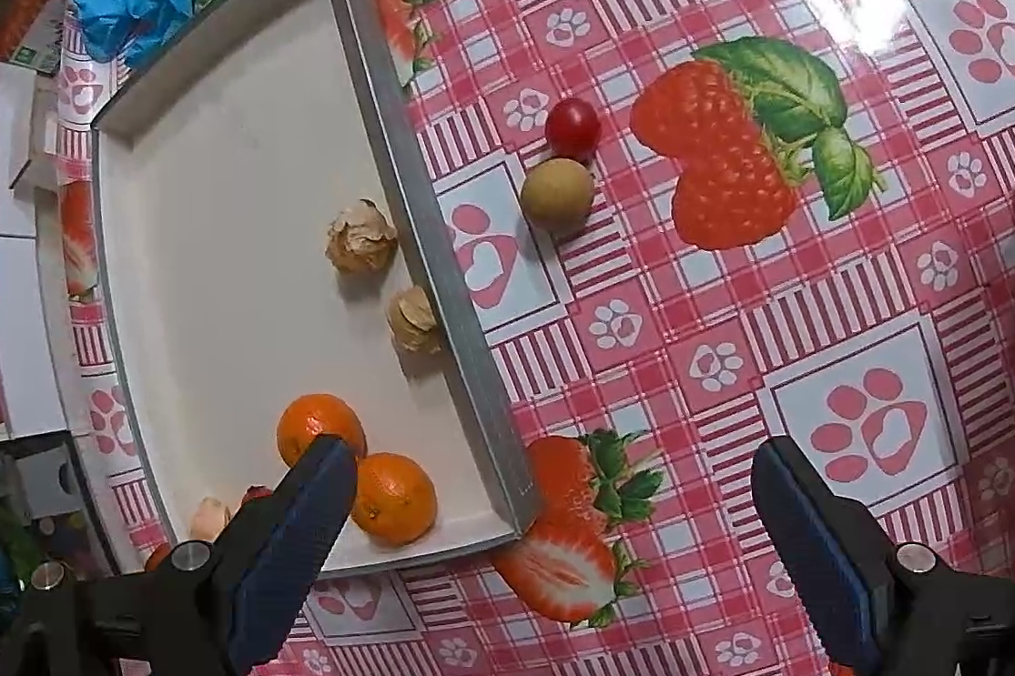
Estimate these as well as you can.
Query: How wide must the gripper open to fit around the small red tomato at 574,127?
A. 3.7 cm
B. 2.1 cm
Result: B
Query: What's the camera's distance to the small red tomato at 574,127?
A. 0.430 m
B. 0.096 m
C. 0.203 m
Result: C
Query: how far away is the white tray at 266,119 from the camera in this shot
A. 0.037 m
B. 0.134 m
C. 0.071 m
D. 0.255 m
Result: D
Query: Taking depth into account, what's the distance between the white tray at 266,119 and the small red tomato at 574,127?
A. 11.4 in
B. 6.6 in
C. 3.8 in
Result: B
